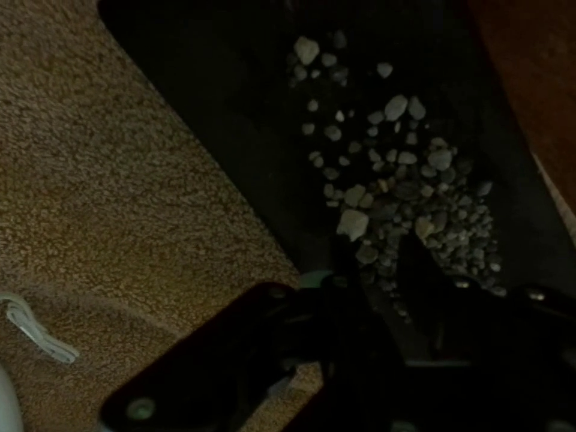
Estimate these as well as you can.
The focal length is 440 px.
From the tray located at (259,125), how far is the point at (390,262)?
That's roughly 0.078 m.
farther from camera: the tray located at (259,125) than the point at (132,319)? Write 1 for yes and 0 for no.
0
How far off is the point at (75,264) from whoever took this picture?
About 0.207 m from the camera.
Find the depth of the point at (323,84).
0.160 m or so.
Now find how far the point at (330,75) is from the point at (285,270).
About 0.089 m, straight-line.
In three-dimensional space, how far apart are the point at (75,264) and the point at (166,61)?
They're about 0.106 m apart.
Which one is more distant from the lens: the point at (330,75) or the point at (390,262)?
The point at (390,262) is more distant.
